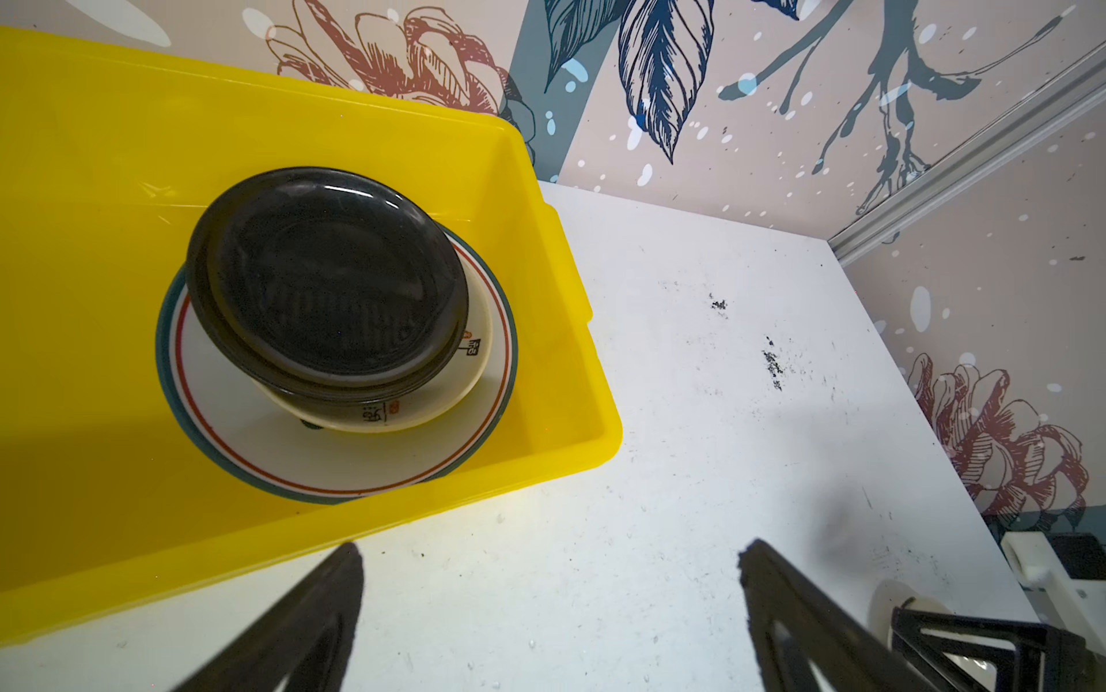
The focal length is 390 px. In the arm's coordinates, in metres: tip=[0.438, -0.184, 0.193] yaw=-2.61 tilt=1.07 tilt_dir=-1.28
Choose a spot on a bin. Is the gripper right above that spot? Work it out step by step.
Bin: pixel (90, 179)
Where the gripper would land: (427, 584)
Error right in the picture: about -0.234 m
Error up in the picture: about 0.198 m
Picture right, in the arm's axes = (cos(yaw), sin(yaw)) = (cos(-2.61), sin(-2.61)) = (-0.862, -0.507)
Picture up, in the arm's axes = (-sin(yaw), cos(yaw)) = (0.507, -0.862)
Move = error right * picture right + error up * picture up = -0.234 * (-0.862, -0.507) + 0.198 * (0.507, -0.862) = (0.302, -0.052) m
New position = tip + move = (0.438, -0.184) + (0.302, -0.052) = (0.740, -0.236) m
Distance to move = sqrt(0.302^2 + (-0.052)^2) = 0.306 m
Lined up (within 0.02 m)? 0.306 >= 0.02, so no
